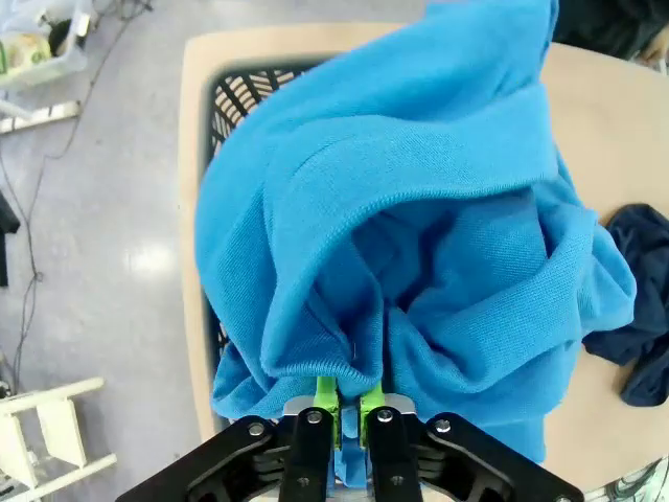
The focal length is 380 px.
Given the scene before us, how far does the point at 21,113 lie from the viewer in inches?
42.01

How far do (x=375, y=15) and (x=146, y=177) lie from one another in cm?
99.1

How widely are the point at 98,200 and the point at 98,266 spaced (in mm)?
242

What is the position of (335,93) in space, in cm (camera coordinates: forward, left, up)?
(14.8, 0.0, 6.5)

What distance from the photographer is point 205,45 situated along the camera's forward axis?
33.6 centimetres

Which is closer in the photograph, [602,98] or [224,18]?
[602,98]

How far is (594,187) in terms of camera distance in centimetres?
34.9

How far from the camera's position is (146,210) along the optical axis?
120.0 centimetres

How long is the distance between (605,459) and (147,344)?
1.351 m

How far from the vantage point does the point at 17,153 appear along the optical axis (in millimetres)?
1188

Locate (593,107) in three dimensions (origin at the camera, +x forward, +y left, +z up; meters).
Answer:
(0.344, -0.297, 0.165)

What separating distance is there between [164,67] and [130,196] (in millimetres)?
486

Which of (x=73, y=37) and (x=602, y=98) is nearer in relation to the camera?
(x=602, y=98)

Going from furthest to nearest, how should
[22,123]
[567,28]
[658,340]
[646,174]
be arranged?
[22,123] > [567,28] > [646,174] > [658,340]

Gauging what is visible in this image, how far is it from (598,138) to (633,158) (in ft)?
0.208

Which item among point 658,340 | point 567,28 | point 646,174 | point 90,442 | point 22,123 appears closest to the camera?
point 658,340

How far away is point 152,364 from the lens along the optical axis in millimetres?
1227

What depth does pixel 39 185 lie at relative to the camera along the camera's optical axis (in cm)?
119.5

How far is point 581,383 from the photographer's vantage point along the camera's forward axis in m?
0.359

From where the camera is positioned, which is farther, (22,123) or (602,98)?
(22,123)

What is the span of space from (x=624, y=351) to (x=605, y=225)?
14.7cm

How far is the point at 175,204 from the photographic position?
119.9 cm

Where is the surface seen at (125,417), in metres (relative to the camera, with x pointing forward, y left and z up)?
(1.242, 0.830, -0.662)
